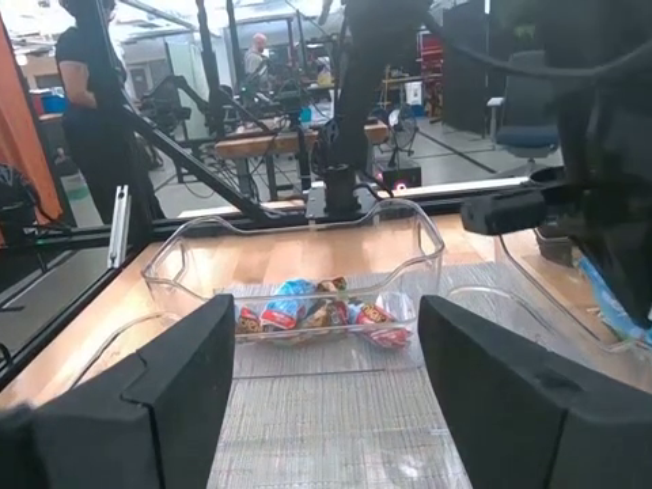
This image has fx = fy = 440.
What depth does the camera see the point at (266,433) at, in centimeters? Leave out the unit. 32.1
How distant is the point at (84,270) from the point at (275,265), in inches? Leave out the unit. 12.8
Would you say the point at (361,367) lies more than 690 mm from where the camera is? no
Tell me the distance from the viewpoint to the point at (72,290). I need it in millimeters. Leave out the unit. 608
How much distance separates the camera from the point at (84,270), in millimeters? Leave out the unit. 678
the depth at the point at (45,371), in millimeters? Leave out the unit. 421
